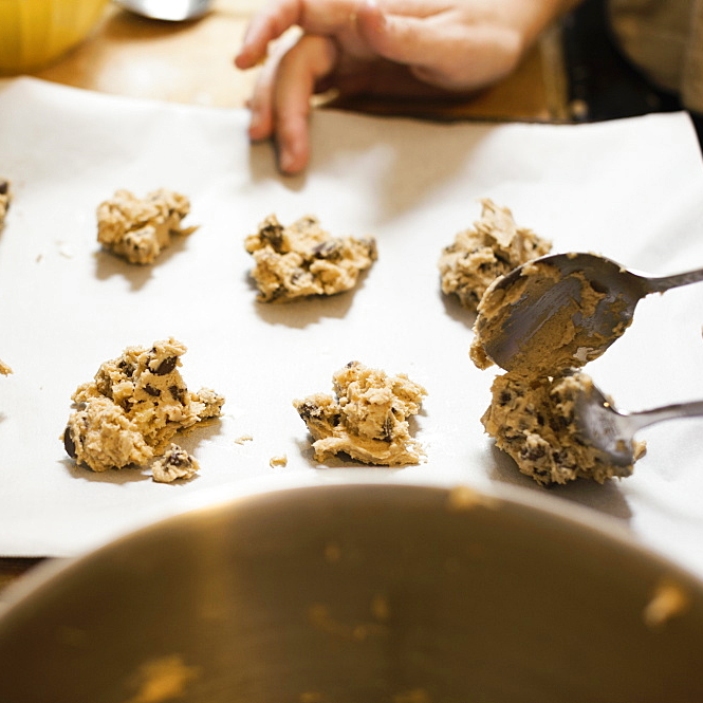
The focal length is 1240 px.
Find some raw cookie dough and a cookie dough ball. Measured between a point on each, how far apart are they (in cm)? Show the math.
Raw cookie dough: at (546, 429), depth ≈ 47.5 cm
Cookie dough ball: at (135, 408), depth ≈ 48.8 cm
Offset across the image ≈ 15.8 cm
Depth offset = 48.8 − 47.5 = 1.3 cm
Distance = √(offset across the image² + depth offset²) = √(15.8² + 1.3²) = 15.9 cm
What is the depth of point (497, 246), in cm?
53.8
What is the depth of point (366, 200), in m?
0.595
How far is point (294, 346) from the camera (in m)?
0.534
